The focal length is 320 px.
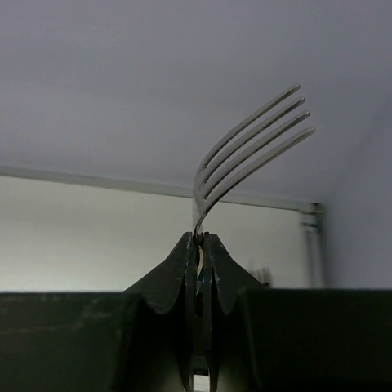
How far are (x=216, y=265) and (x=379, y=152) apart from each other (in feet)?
1.41

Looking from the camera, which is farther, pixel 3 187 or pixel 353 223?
pixel 3 187

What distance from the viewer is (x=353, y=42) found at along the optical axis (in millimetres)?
410

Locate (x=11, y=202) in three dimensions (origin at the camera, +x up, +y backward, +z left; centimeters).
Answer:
(-1.2, -63.4, 36.3)

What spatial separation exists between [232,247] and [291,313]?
58.5 centimetres

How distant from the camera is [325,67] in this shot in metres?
0.44

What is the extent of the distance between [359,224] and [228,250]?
0.23 m

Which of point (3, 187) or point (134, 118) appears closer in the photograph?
point (134, 118)

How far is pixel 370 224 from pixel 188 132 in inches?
12.67

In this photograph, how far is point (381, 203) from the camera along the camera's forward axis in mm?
425

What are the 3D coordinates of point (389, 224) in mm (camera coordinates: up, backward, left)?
(-37, -403, -246)

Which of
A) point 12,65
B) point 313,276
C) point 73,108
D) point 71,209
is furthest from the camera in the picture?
point 71,209

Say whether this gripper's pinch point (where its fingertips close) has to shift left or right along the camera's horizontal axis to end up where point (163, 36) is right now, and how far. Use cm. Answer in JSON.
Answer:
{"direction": "left", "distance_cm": 4.6}

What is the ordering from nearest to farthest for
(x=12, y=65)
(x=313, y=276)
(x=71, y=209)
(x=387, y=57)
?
(x=387, y=57)
(x=12, y=65)
(x=313, y=276)
(x=71, y=209)

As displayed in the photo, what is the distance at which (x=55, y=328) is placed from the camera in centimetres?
3.2

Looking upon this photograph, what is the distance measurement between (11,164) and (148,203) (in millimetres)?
309

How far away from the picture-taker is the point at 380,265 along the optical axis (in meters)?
0.41

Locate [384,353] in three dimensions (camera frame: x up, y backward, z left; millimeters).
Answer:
(-15, -29, -17)

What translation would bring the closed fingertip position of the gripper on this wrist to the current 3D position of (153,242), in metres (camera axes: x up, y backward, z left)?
(-0.067, -0.453, 0.080)

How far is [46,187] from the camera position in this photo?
2.163ft

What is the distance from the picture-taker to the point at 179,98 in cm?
50.8

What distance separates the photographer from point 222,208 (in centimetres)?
65.6

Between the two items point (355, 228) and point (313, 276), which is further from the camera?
point (313, 276)

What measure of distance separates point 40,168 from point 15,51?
0.898 ft

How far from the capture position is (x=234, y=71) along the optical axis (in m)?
0.46

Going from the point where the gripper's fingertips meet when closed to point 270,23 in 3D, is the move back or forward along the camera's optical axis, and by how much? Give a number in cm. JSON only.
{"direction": "forward", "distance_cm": 25.2}

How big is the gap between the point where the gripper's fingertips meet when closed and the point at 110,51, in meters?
0.40
